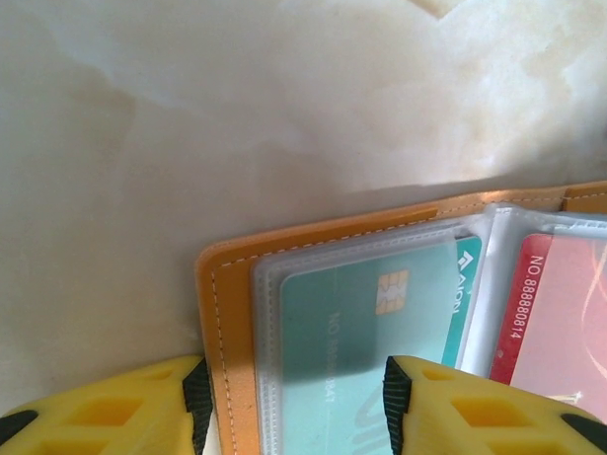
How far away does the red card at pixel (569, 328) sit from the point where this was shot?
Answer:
4.2 inches.
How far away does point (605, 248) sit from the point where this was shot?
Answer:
3.8 inches.
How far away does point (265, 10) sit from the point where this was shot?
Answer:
2.7 inches.
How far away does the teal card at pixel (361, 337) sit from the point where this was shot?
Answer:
3.7 inches.
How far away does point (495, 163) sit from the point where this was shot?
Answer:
4.1 inches.
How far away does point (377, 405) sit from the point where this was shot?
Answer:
4.2 inches.
